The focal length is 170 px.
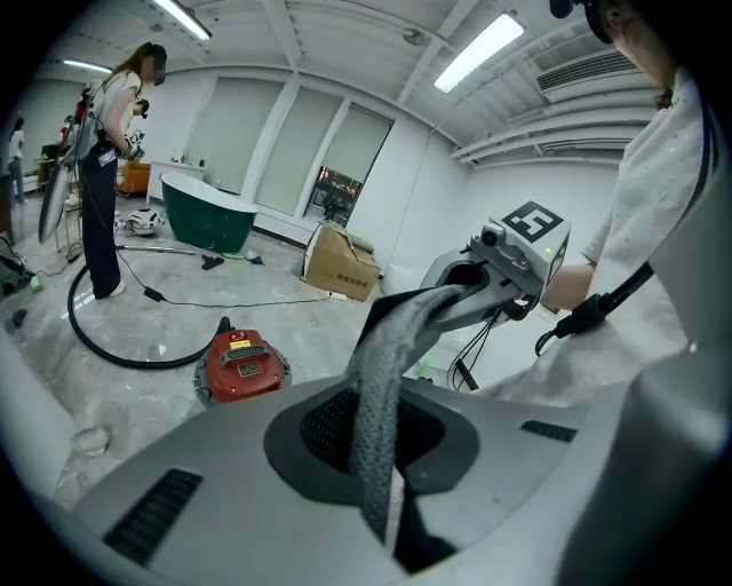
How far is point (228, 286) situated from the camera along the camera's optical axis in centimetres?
119.8

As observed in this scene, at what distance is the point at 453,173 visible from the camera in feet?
7.832

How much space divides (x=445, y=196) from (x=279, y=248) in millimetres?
2785

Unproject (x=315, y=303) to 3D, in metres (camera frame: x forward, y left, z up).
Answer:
(1.577, 0.460, -0.118)

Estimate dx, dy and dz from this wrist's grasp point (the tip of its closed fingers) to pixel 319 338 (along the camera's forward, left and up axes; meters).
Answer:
(1.117, 0.336, -0.293)

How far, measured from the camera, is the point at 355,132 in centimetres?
215.2

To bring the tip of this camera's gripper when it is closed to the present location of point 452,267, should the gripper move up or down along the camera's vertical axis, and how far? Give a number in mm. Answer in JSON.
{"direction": "up", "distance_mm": 81}

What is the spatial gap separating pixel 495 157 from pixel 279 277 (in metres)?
3.390

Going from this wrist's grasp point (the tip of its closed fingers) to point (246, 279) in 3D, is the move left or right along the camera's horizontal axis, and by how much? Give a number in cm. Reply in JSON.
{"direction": "left", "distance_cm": 107.4}

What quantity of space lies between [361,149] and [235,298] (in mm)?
2729

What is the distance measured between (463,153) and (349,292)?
2703 mm

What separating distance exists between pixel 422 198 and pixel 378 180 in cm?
78.1

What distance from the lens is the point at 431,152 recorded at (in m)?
2.256

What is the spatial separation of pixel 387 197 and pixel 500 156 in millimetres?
1862

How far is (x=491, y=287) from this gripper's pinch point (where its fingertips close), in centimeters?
13.9

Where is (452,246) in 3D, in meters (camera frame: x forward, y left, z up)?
(2.407, -1.329, 0.675)

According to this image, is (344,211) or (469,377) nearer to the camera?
(469,377)

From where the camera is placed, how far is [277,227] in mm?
2586

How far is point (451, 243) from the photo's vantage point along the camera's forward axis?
245.2 cm

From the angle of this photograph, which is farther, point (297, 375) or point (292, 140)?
point (292, 140)

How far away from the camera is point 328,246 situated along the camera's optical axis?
5.537 feet

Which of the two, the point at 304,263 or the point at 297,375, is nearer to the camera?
the point at 297,375

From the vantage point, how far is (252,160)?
2.070 m

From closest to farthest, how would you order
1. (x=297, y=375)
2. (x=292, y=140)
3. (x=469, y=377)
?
(x=297, y=375) → (x=469, y=377) → (x=292, y=140)

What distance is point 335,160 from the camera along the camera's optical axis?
2.335m

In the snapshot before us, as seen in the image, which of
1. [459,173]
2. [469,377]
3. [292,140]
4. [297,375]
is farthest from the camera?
[459,173]

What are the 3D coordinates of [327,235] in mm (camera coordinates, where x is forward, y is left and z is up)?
(1649, 363, 557)
